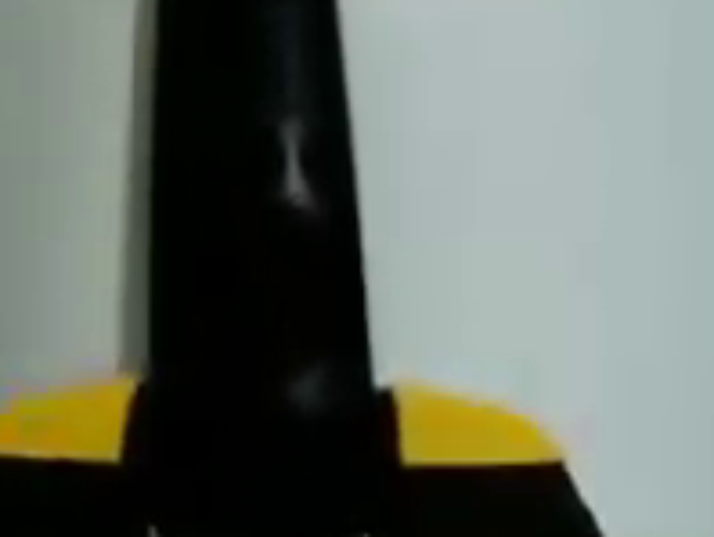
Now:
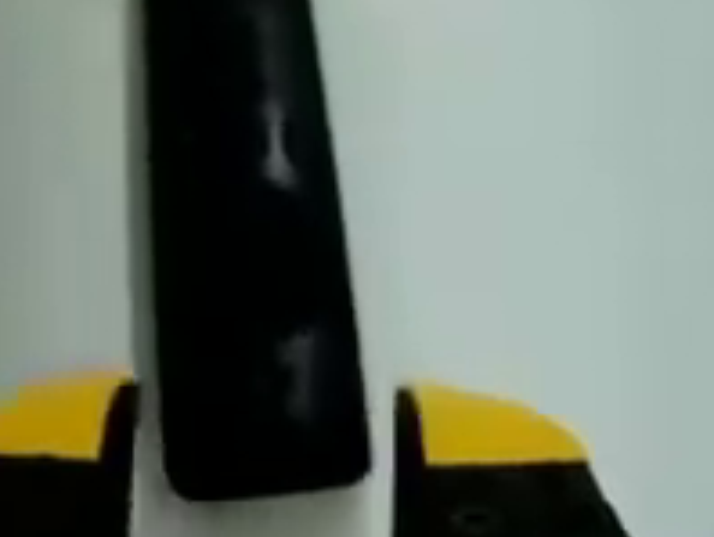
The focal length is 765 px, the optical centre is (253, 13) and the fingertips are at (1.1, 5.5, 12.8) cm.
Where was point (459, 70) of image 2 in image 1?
[489, 85]
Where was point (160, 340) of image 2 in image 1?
[157, 346]
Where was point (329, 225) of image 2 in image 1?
[347, 234]
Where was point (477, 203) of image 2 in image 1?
[500, 221]
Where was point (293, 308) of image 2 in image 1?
[307, 316]
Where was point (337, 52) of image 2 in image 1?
[362, 63]
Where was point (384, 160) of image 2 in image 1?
[403, 173]
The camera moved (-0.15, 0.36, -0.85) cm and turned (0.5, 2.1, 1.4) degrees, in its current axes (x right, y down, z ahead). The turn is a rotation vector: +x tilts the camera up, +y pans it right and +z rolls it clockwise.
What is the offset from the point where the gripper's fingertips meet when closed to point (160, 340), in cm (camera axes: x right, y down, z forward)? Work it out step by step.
In image 1: (157, 346)
Lens distortion: too large to triangulate
Estimated depth ≈ 13.7 cm
Right of the camera ≈ -1.8 cm
Down from the camera ≈ 6.3 cm
From the fingertips = (right, down, depth) − fingertips = (-1.8, 6.3, 13.7) − (1.1, 5.5, 12.8) = (-2.9, 0.8, 0.9) cm
Between the fingers? maybe
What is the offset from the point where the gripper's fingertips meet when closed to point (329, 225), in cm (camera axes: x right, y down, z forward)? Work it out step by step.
In image 1: (347, 234)
Lens distortion: too large to triangulate
Estimated depth ≈ 14.7 cm
Right of the camera = (x − centre x) × depth ÷ focal length = (329 − 253) × 14.7 ÷ 765 = 1.5 cm
Down from the camera = (y − centre y) × depth ÷ focal length = (225 − 13) × 14.7 ÷ 765 = 4.1 cm
From the fingertips = (right, down, depth) − fingertips = (1.5, 4.1, 14.7) − (1.1, 5.5, 12.8) = (0.4, -1.4, 1.9) cm
Between the fingers? no
